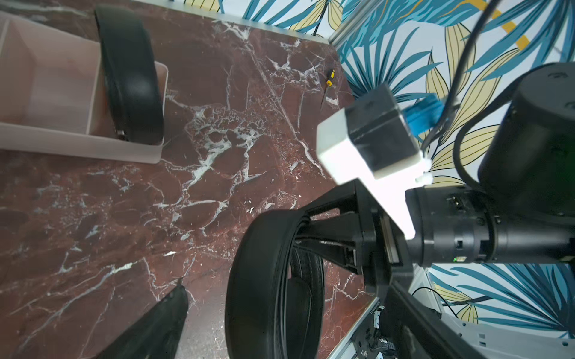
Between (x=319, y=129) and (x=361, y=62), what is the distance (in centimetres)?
71.5

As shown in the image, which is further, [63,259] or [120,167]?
[120,167]

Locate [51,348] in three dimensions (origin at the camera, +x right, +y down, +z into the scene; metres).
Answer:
(-0.251, 0.169, 0.214)

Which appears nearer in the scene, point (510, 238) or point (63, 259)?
point (510, 238)

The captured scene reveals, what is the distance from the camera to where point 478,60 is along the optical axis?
478 millimetres

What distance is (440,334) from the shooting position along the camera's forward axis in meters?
0.064

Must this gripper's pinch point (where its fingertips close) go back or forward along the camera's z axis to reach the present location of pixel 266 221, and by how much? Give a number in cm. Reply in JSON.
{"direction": "forward", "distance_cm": 5.8}

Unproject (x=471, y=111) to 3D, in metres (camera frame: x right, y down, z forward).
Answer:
(0.465, -0.160, 0.506)

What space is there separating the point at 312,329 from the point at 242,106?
0.384 m

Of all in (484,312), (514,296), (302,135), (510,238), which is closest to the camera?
(510,238)

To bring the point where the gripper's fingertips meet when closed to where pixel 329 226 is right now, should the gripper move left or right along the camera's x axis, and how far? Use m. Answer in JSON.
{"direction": "right", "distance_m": 0.035}

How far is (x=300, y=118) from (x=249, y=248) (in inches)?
17.19

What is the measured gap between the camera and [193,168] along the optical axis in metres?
0.340

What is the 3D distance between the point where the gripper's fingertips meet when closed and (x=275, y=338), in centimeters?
4.4

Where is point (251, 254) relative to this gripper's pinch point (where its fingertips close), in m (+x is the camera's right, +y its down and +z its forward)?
(-0.023, -0.004, 0.036)

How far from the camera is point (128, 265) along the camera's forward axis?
265 mm

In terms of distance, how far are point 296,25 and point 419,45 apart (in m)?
0.356

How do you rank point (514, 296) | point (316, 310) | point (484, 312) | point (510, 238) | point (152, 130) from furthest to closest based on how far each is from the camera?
point (484, 312) > point (514, 296) > point (152, 130) > point (316, 310) > point (510, 238)

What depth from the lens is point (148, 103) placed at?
19.9 cm

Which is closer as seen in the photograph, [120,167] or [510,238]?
[510,238]

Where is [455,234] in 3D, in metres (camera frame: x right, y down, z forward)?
(0.120, 0.037, 0.143)

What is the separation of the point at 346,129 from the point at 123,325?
0.336 metres

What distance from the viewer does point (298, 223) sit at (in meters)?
0.158

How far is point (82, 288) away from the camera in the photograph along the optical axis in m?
0.237

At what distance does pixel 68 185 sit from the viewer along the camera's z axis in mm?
251

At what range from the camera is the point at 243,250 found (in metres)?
0.135

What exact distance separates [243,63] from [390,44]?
465 millimetres
